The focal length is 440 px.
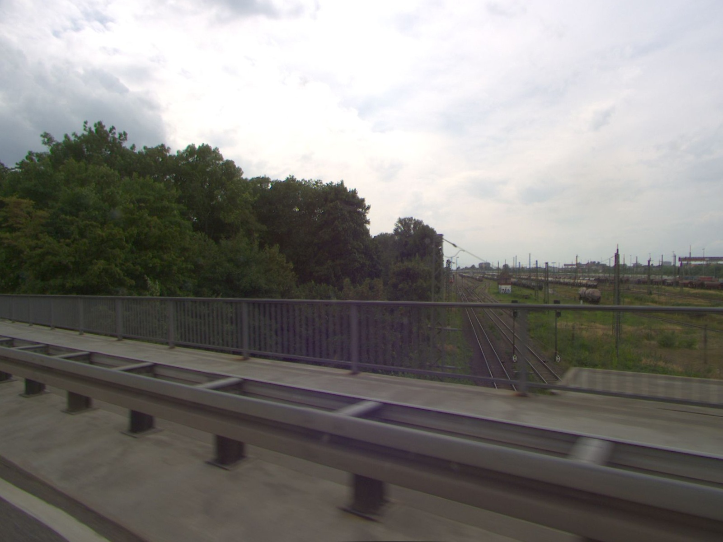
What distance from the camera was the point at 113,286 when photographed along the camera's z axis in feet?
80.5

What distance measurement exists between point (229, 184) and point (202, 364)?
145 feet

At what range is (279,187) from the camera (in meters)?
60.4

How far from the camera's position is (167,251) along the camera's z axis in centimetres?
3003

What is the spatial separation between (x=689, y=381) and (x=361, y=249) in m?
36.6

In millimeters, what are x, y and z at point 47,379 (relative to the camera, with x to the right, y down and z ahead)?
(-3208, 1071, 4762)

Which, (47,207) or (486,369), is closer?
(47,207)

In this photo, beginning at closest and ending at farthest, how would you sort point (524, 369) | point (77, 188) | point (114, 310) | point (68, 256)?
point (114, 310) < point (68, 256) < point (77, 188) < point (524, 369)

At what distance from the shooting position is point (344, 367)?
24577mm

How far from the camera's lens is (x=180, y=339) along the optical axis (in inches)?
350

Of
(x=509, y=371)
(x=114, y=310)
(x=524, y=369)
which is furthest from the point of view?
(x=509, y=371)

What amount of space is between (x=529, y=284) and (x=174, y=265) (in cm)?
2134

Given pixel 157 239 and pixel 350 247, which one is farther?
pixel 350 247

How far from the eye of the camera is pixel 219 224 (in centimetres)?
5561

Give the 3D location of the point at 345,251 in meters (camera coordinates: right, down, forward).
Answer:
(-1.97, -2.33, 55.70)

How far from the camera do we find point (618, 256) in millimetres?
54120

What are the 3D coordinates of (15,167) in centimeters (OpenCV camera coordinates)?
(-2557, -738, 3483)

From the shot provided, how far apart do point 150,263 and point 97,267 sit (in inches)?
166

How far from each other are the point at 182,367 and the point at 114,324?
478 cm

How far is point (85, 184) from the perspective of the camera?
33.7 m

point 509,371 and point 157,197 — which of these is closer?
point 157,197

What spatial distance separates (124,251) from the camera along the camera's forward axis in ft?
88.4

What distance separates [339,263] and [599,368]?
30869 mm
